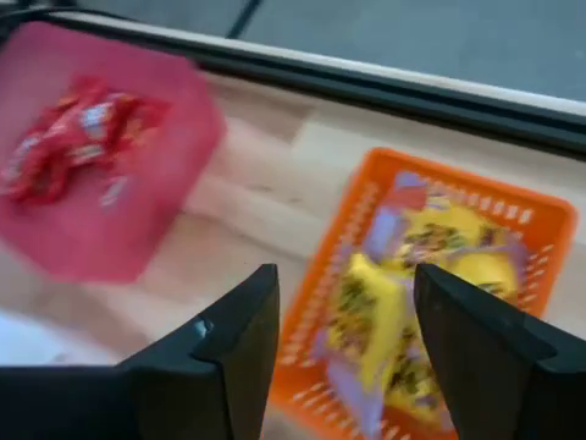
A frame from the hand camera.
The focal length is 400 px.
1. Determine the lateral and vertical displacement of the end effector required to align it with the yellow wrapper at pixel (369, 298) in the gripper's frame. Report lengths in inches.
right 1, down 2
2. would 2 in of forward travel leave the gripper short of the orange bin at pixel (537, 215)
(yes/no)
yes
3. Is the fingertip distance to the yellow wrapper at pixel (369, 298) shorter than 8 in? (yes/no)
yes
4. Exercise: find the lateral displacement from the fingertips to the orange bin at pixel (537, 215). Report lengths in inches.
right 4
